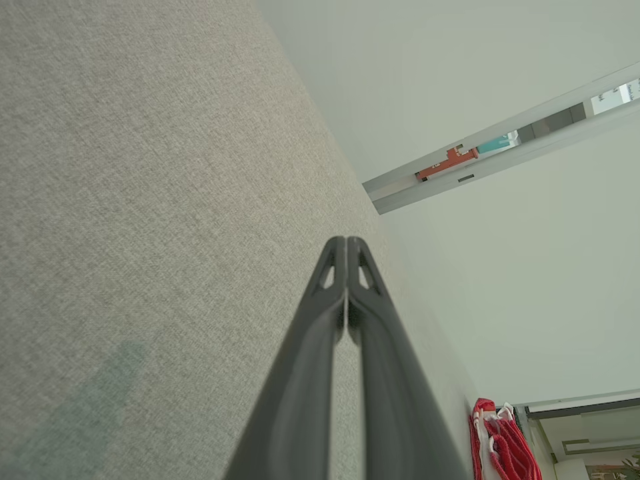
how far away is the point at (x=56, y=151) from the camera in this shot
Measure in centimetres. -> 14.3 centimetres.
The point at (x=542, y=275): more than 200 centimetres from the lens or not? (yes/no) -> No.
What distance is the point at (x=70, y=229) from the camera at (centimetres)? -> 14.0 centimetres.
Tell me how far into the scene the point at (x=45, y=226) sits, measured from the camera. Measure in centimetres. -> 13.4 centimetres.
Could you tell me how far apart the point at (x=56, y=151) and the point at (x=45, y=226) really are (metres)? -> 0.035 metres.
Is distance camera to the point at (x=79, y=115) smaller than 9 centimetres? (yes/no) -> No.
